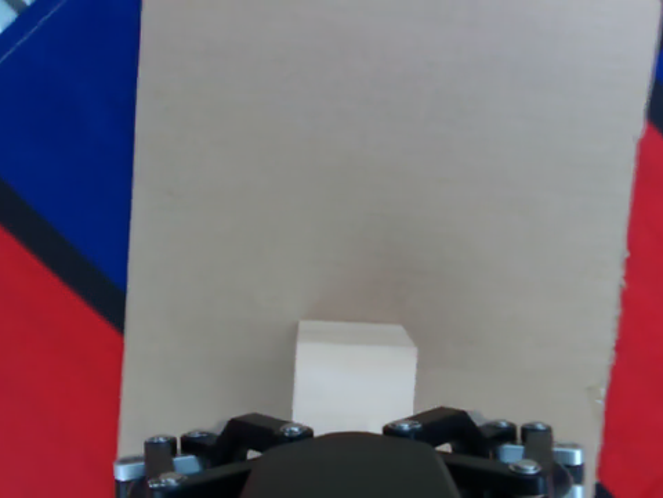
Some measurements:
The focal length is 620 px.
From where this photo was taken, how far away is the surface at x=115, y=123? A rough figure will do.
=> 0.36 m.
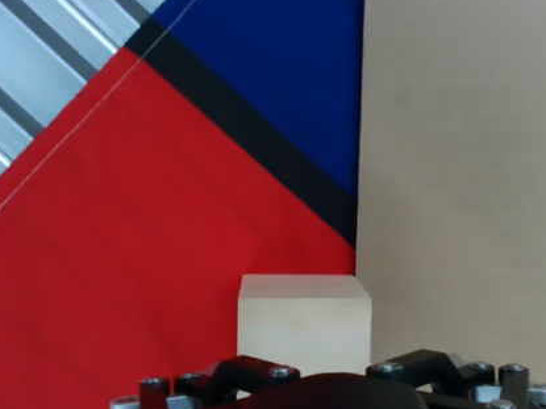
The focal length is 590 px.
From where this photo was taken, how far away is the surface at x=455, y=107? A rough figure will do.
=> 0.31 m.
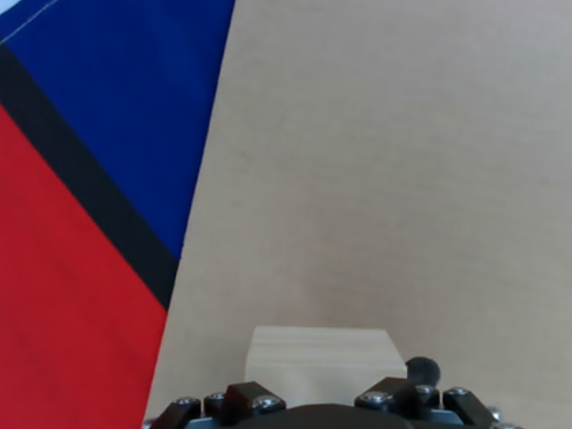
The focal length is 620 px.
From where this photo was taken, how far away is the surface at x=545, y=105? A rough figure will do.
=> 0.32 m.
